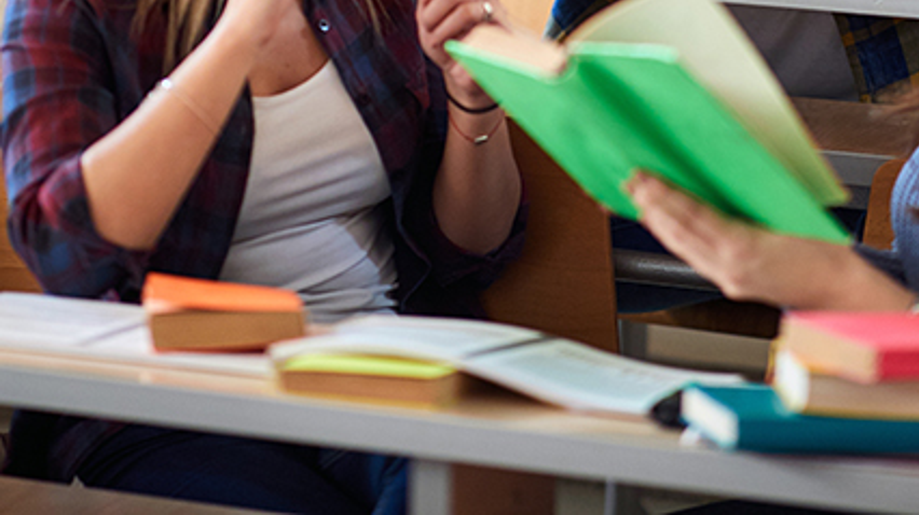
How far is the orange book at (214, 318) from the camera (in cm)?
279.6
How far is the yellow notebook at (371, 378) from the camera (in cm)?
273.9
